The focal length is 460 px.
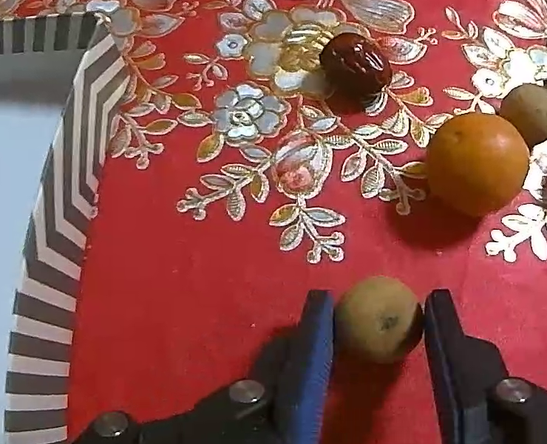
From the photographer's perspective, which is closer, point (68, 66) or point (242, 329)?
point (242, 329)

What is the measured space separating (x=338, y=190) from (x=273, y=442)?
0.319ft

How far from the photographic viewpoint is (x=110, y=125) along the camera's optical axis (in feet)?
0.541

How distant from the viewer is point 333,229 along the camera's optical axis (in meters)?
0.150

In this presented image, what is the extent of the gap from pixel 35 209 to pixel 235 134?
3.07 inches

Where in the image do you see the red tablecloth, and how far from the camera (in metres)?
[206, 280], 0.149 metres

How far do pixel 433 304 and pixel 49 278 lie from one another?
0.370 feet

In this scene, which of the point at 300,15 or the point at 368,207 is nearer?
the point at 368,207

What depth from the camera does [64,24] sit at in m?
0.148

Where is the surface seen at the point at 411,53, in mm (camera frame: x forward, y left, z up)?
(171, -55, 70)

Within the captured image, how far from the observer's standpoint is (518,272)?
0.138m

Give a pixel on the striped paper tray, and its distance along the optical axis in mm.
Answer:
(51, 206), 128 mm

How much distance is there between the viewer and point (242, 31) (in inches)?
7.17

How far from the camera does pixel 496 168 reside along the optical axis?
0.123 meters

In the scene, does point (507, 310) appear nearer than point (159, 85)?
Yes

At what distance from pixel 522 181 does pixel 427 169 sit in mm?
31

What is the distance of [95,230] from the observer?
6.24 inches

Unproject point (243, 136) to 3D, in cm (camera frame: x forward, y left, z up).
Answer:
(16.5, 1.2, 3.1)

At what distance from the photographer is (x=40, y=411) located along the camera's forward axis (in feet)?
0.388

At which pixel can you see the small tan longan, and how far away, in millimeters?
(381,318), 113 millimeters
